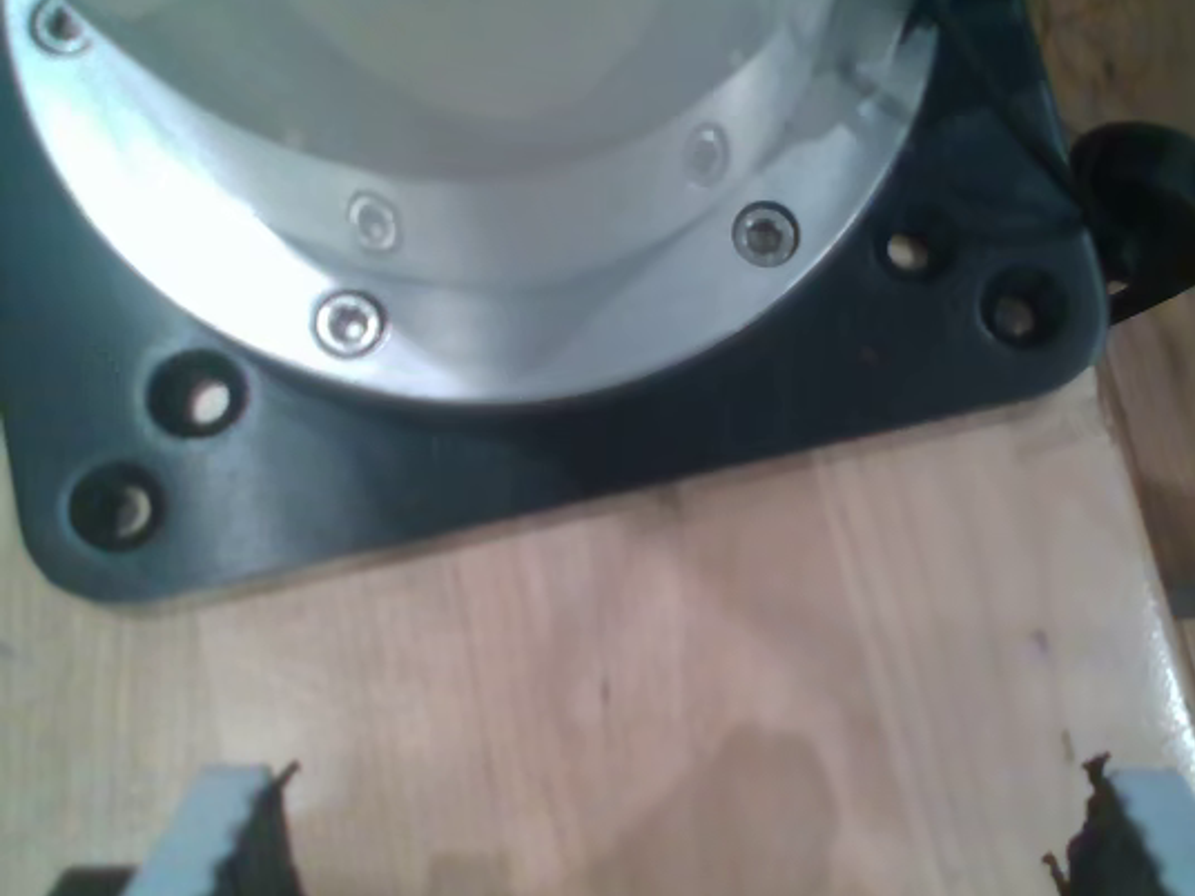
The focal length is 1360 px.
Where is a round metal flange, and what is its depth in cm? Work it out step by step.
Pixel: (469, 326)
Opposite edges: (52, 160), (842, 233)
Size in the image = sqrt((842 - 52)**2 + (233 - 160)**2) = 793 px
Physical size ~ 10.0 cm
Distance from the camera = focal length * physical size / size in the image = 1360 * 10.0 / 793 = 17.2 cm
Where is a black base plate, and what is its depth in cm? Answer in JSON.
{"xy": [319, 475], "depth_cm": 18.0}
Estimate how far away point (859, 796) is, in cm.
18.5
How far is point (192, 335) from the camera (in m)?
0.181
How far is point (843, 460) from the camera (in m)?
0.191
